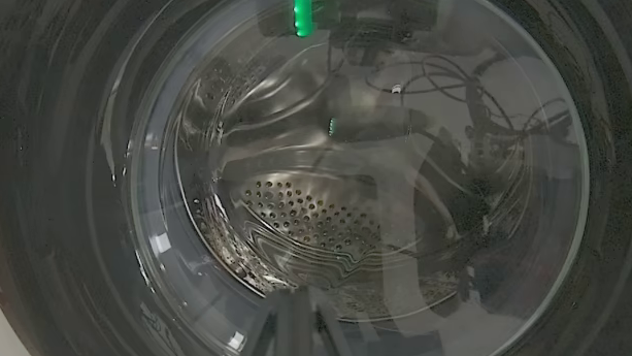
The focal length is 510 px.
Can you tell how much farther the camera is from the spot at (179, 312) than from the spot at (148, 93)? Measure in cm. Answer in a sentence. Seen from the camera, the spot at (179, 312) lies further off than the spot at (148, 93) by about 6 cm.
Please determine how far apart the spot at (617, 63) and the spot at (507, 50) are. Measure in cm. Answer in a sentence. From the spot at (617, 63) to the spot at (507, 50) it is 6 cm.
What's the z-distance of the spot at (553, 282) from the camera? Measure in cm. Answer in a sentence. By my estimate, the spot at (553, 282) is 33 cm from the camera.
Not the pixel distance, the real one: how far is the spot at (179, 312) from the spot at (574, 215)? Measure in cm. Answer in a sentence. The vector from the spot at (179, 312) to the spot at (574, 215) has a length of 27 cm.
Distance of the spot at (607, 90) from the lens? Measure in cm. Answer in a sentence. The distance between the lens and the spot at (607, 90) is 28 cm.
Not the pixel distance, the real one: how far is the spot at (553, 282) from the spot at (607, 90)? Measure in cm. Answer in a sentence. The distance of the spot at (553, 282) from the spot at (607, 90) is about 13 cm.
